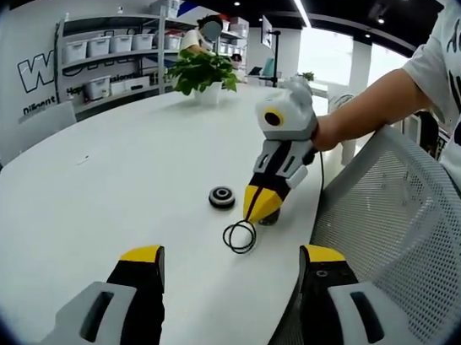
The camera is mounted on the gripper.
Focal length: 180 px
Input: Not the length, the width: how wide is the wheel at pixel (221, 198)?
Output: 4.2 cm
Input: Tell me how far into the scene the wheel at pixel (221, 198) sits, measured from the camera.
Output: 27.9 cm
